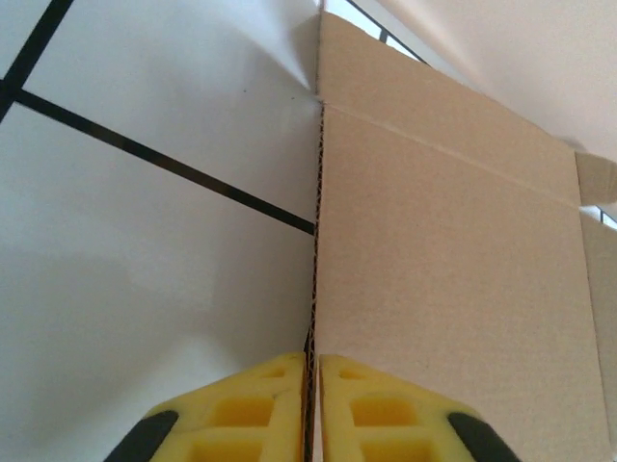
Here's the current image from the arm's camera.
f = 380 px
Prompt: Distance of the point at x=563, y=345 from camera < 0.08 m?
1) Yes 2) No
Response: 2) No

Prompt: Distance of the point at x=40, y=299 from camera < 0.052 m?
1) No 2) Yes
Response: 1) No

Prompt: Distance of the point at x=340, y=183 from camera < 0.065 m?
1) Yes 2) No
Response: 2) No

Prompt: Distance of the point at x=144, y=142 from camera < 0.2 m?
1) Yes 2) No
Response: 1) Yes

Prompt: Distance of the point at x=113, y=283 from camera < 0.2 m?
1) No 2) Yes
Response: 2) Yes

